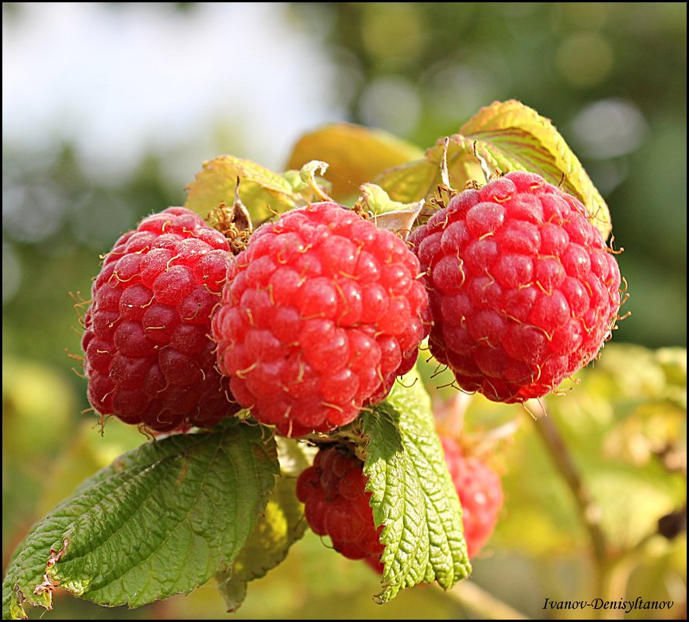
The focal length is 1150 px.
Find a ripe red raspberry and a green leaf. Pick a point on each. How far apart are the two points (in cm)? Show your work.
Ripe red raspberry: pixel (516, 287), depth ~ 10.4 cm
Green leaf: pixel (413, 492), depth ~ 11.0 cm
Difference in the image plane ~ 2.1 cm
Depth difference = 11.0 - 10.4 = 0.6 cm
Total distance = sqrt(difference in the image plane**2 + depth difference**2) = sqrt(2.1**2 + 0.6**2) = 2.2 cm
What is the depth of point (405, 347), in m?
0.103
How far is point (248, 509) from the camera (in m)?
0.113
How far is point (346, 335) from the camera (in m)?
0.100
